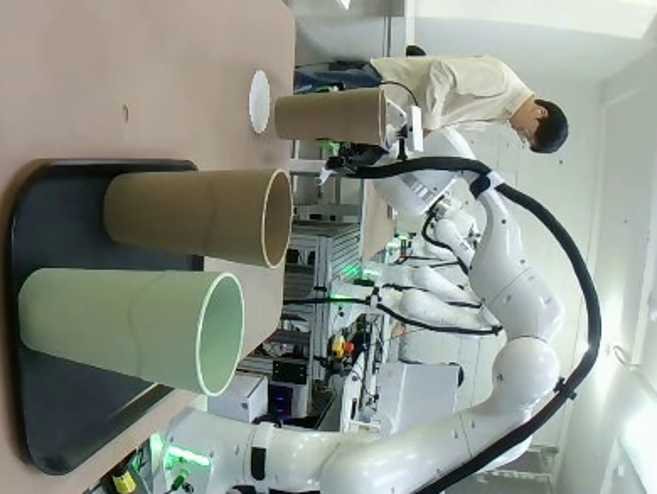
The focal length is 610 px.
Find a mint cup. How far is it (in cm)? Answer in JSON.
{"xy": [155, 327], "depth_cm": 38.2}
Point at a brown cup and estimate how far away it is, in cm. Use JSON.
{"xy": [223, 214], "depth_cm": 47.9}
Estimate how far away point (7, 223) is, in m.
0.412
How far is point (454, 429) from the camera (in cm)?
99.2
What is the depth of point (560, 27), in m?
3.652
